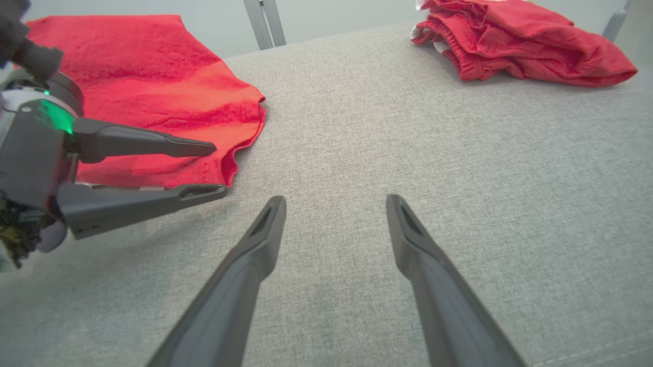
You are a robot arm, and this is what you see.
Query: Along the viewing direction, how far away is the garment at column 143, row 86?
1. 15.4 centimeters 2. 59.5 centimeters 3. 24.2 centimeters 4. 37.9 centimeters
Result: 3. 24.2 centimeters
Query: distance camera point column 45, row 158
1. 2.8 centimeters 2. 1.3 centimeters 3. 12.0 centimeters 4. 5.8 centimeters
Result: 3. 12.0 centimeters
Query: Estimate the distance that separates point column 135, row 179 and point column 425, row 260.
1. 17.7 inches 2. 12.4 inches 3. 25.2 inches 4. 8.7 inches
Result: 4. 8.7 inches
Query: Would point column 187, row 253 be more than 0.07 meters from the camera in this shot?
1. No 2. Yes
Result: 2. Yes
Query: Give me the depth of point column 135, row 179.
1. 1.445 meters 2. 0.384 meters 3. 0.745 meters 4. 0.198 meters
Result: 4. 0.198 meters
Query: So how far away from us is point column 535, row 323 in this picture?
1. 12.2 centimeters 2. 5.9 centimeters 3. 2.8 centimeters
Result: 1. 12.2 centimeters
